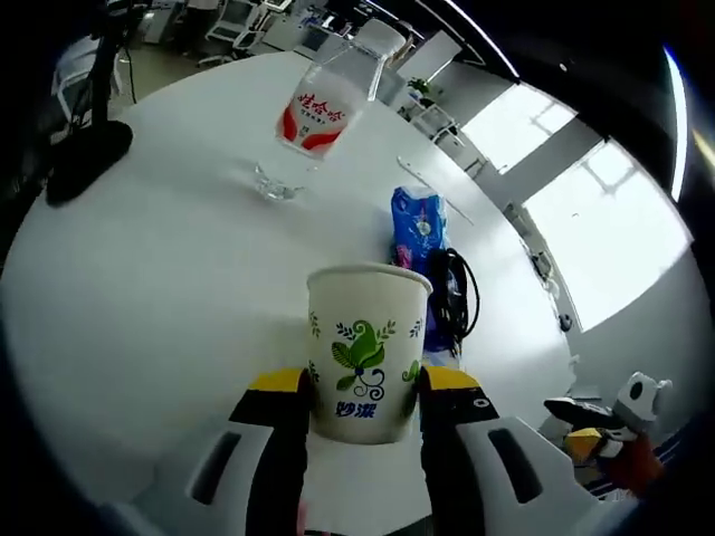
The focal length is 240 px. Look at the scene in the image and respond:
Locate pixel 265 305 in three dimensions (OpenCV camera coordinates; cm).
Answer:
(-6.8, 2.7, 15.0)

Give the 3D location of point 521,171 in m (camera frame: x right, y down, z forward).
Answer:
(2.163, -1.308, 2.549)

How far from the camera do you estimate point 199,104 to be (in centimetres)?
19.3

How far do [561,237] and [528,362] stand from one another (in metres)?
2.461

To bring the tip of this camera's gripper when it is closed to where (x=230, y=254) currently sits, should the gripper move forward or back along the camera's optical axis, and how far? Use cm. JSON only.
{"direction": "forward", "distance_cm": 2.6}

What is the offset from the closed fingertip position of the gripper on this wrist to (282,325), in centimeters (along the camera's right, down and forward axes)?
(-5.4, -1.0, 2.6)

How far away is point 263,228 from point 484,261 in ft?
1.592

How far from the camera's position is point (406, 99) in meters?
2.795

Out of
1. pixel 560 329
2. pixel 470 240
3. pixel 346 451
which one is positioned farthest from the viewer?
pixel 560 329

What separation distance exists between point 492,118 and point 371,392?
4.743 meters

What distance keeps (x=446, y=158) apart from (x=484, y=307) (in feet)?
2.726

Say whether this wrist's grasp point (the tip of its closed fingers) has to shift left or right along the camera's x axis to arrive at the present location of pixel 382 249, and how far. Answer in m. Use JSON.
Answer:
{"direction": "right", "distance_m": 0.023}

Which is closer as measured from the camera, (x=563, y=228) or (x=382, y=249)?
(x=382, y=249)

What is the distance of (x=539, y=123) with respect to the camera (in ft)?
7.925

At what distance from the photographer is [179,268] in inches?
4.71

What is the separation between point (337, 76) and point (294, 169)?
8.4 centimetres

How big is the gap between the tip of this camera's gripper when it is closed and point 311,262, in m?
0.098

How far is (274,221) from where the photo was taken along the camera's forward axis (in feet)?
0.628

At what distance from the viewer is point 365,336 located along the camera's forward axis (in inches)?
3.70

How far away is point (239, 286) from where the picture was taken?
0.144m

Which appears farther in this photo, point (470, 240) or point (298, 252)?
point (470, 240)

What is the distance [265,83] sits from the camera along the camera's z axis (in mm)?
324

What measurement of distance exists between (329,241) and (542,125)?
4106 millimetres

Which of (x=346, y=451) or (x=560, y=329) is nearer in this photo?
(x=346, y=451)

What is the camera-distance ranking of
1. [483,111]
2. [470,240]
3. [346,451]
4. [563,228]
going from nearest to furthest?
1. [346,451]
2. [470,240]
3. [563,228]
4. [483,111]

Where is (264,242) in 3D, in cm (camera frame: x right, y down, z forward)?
(-7.9, -1.8, 17.4)

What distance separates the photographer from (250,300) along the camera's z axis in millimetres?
145
